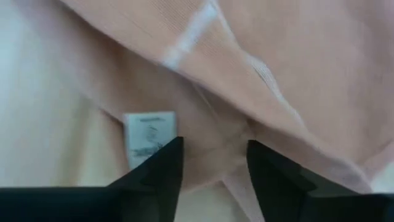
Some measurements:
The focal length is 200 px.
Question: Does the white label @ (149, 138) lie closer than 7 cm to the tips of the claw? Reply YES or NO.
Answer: YES.

